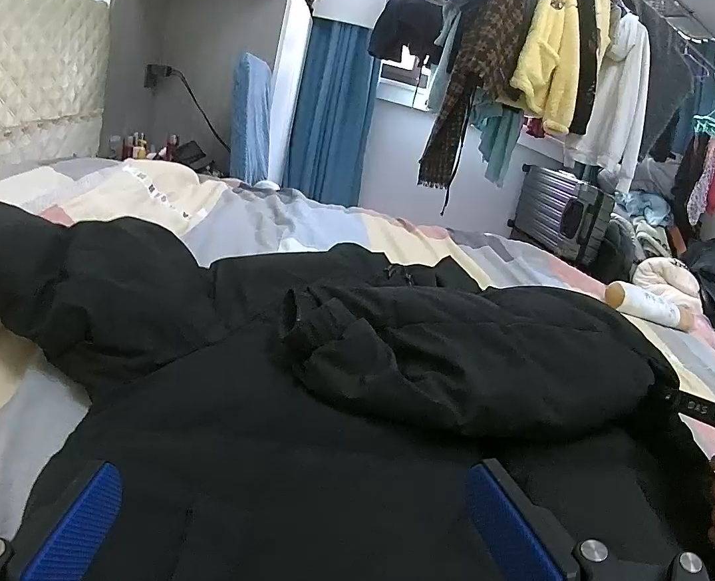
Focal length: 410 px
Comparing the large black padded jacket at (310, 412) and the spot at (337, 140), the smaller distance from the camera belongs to the large black padded jacket at (310, 412).
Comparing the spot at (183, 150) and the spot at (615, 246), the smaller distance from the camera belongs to the spot at (183, 150).
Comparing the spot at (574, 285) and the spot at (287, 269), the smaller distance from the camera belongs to the spot at (287, 269).
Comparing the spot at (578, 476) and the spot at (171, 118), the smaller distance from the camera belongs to the spot at (578, 476).
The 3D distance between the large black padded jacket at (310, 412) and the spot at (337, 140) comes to 1973 millimeters.
